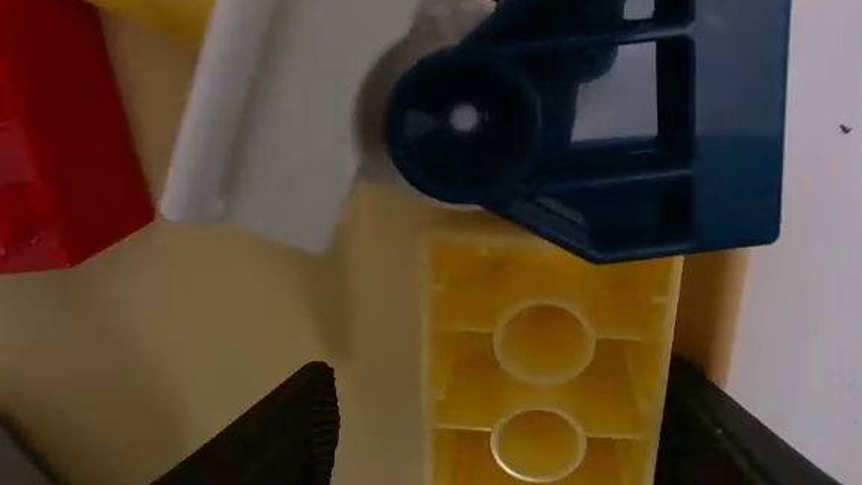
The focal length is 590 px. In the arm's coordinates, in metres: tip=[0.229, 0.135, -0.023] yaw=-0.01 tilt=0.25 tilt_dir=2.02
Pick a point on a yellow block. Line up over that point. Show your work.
Yellow block: at (546, 390)
Where the gripper would land: (493, 391)
Gap right in the picture ≈ 0.009 m
Gap up in the picture ≈ 0.008 m
Picture right, in the arm's axes = (cos(yaw), sin(yaw)) = (cos(-0.01), sin(-0.01)) = (1.000, -0.010)
Picture up, in the arm's axes = (-sin(yaw), cos(yaw)) = (0.010, 1.000)
Move = gap right · picture right + gap up · picture up = 0.009 · (1.000, -0.010) + 0.008 · (0.010, 1.000) = (0.009, 0.008) m
Target = tip + move = (0.229, 0.135) + (0.009, 0.008) = (0.238, 0.143) m
Distance to move = √(0.009² + 0.008²) = 0.012 m
Lined up to begin with (within 0.02 m)? 0.012 < 0.02, so yes
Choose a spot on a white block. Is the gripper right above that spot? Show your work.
White block: at (321, 12)
Where the gripper would land: (493, 391)
Gap right in the picture ≈ -0.011 m
Gap up in the picture ≈ 0.058 m
Picture right, in the arm's axes = (cos(yaw), sin(yaw)) = (cos(-0.01), sin(-0.01)) = (1.000, -0.010)
Picture up, in the arm's axes = (-sin(yaw), cos(yaw)) = (0.010, 1.000)
Move = gap right · picture right + gap up · picture up = -0.011 · (1.000, -0.010) + 0.058 · (0.010, 1.000) = (-0.010, 0.058) m
Target = tip + move = (0.229, 0.135) + (-0.010, 0.058) = (0.219, 0.193) m
Distance to move = √((-0.010)² + 0.058²) = 0.059 m
Lined up (within 0.02 m)? 0.059 ≥ 0.02, so no
